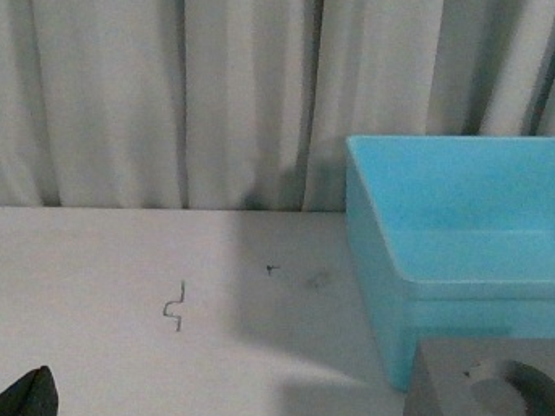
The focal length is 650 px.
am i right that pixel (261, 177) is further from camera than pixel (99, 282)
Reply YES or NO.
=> YES
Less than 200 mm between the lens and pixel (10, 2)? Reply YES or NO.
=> NO
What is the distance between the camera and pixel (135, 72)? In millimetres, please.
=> 591 mm
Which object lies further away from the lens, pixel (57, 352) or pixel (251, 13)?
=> pixel (251, 13)
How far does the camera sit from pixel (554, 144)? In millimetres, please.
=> 626 mm
